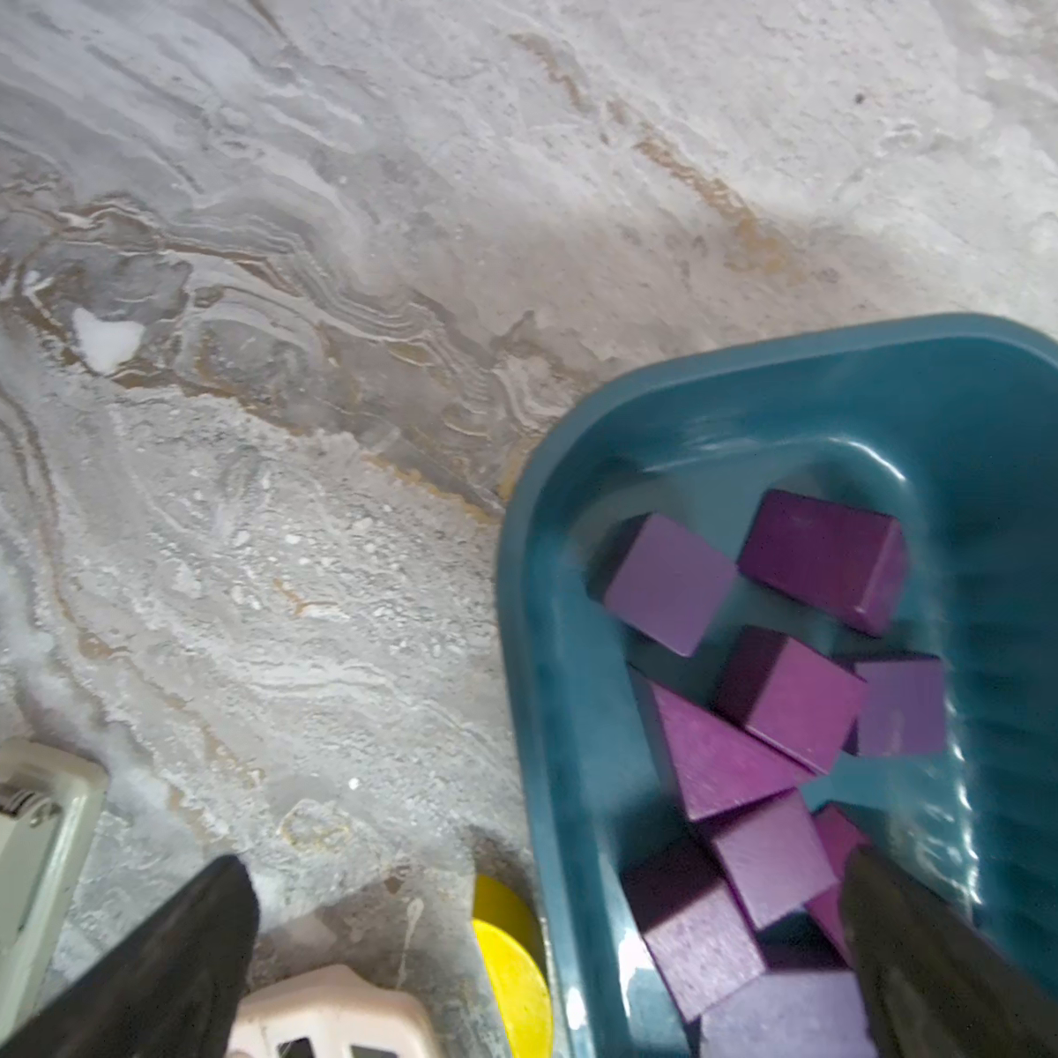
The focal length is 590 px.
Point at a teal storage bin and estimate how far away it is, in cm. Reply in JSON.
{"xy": [941, 420], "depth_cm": 18.2}
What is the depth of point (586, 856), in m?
0.19
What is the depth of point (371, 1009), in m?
0.15
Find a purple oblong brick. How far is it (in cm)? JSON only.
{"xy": [829, 553], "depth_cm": 18.5}
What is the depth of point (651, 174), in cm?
20.2
